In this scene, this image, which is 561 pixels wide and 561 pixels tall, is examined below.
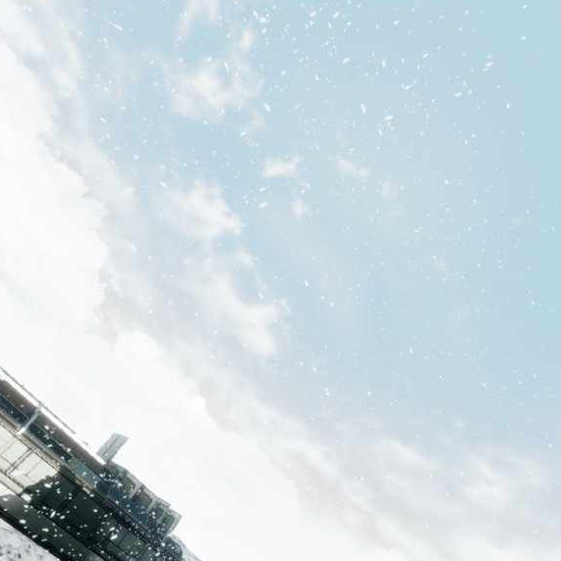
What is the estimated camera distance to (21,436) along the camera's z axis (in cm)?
1693

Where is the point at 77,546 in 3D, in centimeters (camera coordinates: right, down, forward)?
(-1171, 1528, 1726)

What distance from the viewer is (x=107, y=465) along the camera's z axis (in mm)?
21781

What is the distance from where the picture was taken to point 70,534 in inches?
676

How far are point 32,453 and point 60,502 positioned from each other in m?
3.28

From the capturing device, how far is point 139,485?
2185cm

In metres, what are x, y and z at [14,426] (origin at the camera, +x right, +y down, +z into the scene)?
(-14.94, 8.22, 16.92)

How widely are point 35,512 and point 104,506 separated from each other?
3651 millimetres

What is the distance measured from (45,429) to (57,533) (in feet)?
18.9

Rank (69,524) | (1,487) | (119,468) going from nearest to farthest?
(1,487) < (69,524) < (119,468)

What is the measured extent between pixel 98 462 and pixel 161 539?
6883 millimetres

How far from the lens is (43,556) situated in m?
15.2

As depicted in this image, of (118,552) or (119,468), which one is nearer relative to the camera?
(118,552)

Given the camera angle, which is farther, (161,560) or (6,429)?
(161,560)

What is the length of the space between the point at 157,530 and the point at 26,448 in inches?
425

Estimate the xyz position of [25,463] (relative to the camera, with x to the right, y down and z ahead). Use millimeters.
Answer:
(-14064, 10054, 16567)

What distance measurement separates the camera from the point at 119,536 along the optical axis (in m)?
18.8

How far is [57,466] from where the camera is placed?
58.2 feet

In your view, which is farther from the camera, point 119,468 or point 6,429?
point 119,468

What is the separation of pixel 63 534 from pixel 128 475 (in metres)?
4.82

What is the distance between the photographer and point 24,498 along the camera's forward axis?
53.2 feet

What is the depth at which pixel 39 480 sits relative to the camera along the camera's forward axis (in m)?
16.8

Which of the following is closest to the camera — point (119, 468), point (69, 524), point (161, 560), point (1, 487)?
point (1, 487)
